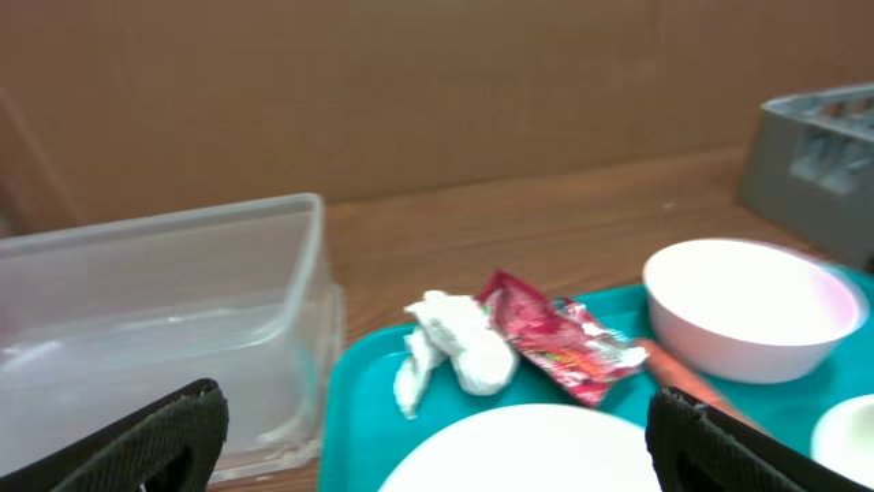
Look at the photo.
**Which way along the image's horizontal axis does the crinkled red wrapper need to go to meet the white bowl at column 754, row 312? Reply with left or right.**
right

**Considering only up and down in the image, which one takes the gripper away from the white plate at column 520, row 448?**
up

**To get to the white plate at column 520, row 448, must the white bowl at column 754, row 312 move right or left in the picture?**
left

**Would the fingertips stop short of the white plate at column 520, row 448 with the gripper advancing 4 cm?**
yes

